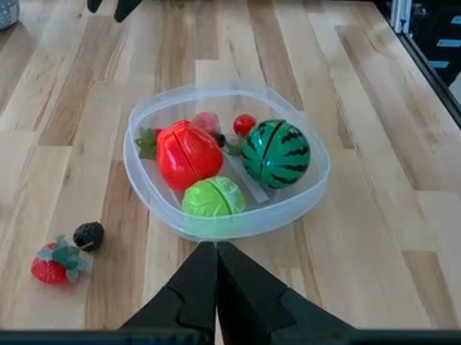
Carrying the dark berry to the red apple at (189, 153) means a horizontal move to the right in the frame.
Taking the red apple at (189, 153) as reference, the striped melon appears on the right side in the photo.
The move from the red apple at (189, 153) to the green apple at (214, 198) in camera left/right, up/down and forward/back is 2 cm to the right, 4 cm down and 2 cm back.
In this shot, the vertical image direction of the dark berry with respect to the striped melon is down.
